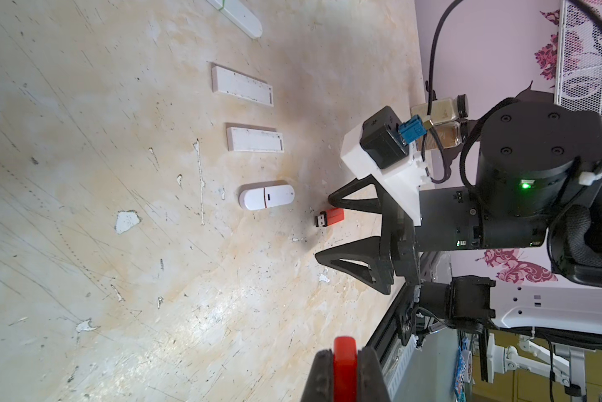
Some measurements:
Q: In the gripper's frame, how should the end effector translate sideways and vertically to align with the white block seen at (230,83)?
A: 8.6 centimeters left / 7.2 centimeters up.
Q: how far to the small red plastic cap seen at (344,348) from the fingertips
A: 1.1 centimeters.
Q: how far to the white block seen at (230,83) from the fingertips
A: 20.8 centimeters.
